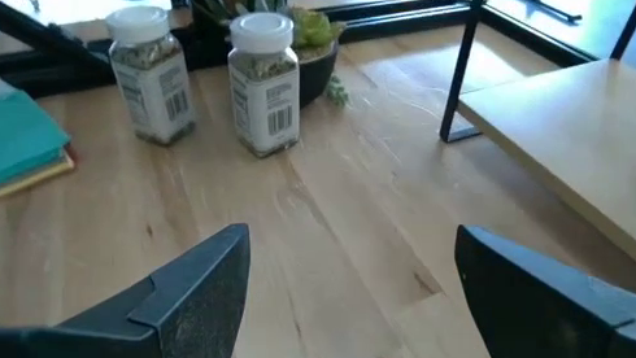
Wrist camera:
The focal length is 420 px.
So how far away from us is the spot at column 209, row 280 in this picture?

Roughly 0.077 m.

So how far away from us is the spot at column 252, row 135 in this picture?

Roughly 0.340 m.

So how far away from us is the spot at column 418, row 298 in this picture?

Roughly 0.261 m.

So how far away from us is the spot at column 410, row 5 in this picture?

Roughly 0.592 m.

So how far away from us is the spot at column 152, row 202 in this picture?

Roughly 0.314 m.

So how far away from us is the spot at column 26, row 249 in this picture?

Roughly 0.278 m.

